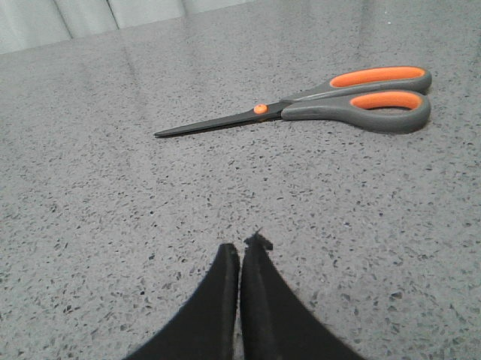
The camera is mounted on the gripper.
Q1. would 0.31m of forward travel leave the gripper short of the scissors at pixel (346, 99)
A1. nope

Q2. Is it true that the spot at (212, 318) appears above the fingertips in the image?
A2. nope

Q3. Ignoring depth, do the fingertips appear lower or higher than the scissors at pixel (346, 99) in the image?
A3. lower

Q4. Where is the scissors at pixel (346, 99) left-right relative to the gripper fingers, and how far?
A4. 77mm to the right

